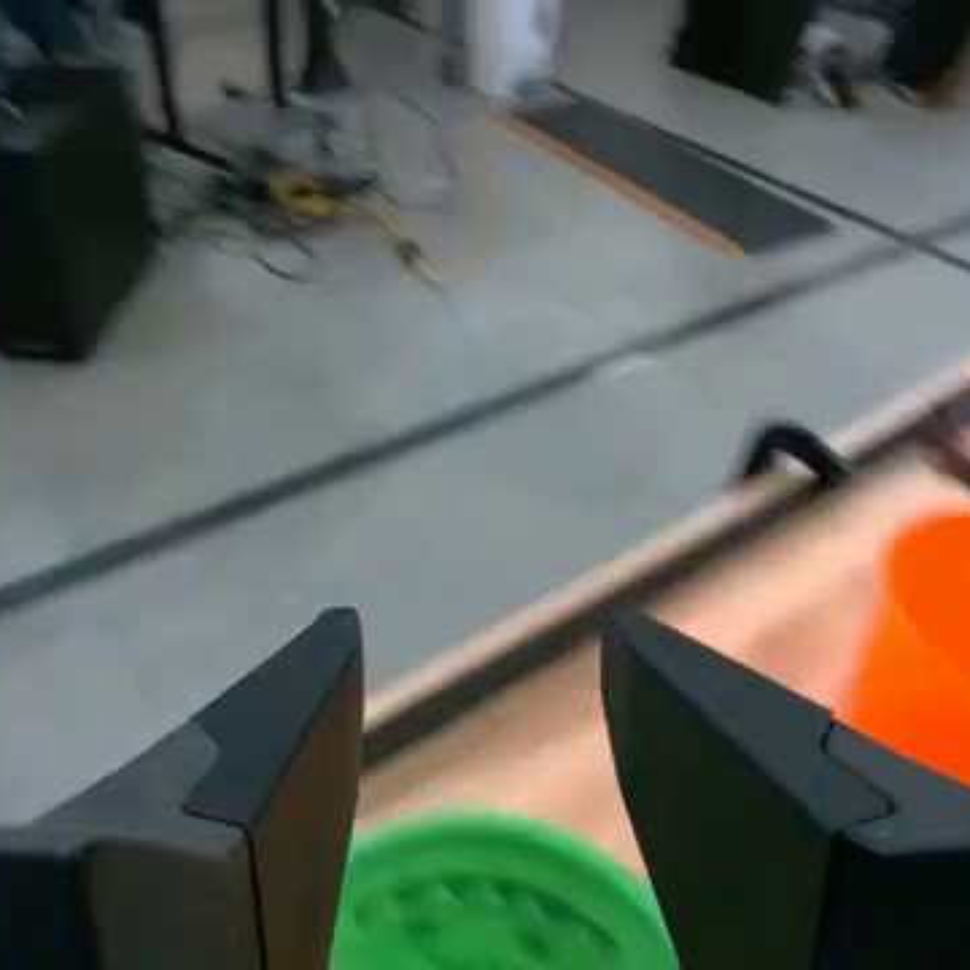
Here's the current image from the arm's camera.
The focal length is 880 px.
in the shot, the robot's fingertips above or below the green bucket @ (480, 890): above
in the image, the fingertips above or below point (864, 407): below
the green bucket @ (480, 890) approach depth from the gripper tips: 17.1 cm
